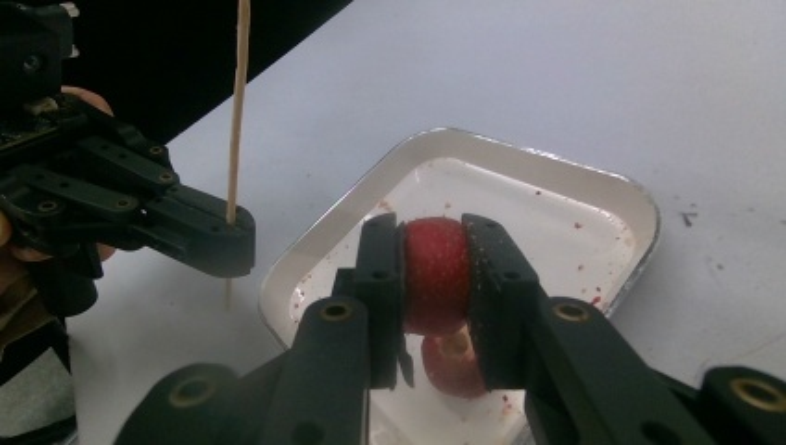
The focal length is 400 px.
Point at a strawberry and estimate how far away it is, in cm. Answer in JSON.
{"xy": [434, 238], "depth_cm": 9.3}
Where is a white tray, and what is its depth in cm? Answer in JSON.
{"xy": [579, 217], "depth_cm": 18.5}
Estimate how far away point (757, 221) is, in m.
0.16
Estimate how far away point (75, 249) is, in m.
0.16
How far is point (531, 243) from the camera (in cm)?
18.6
